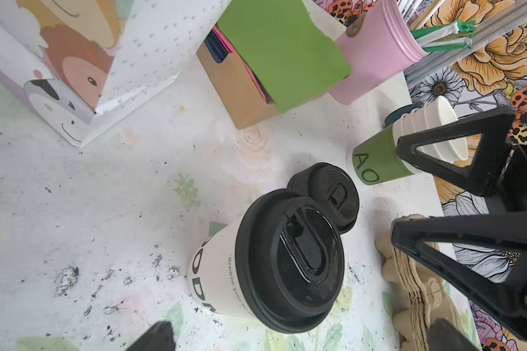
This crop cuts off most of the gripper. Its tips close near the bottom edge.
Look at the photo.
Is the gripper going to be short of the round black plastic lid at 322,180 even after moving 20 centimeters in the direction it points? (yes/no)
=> yes
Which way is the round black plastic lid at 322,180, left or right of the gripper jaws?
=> Right.
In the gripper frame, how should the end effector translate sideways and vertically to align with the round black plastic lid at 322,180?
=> Right: 2.8 centimeters; down: 7.1 centimeters.
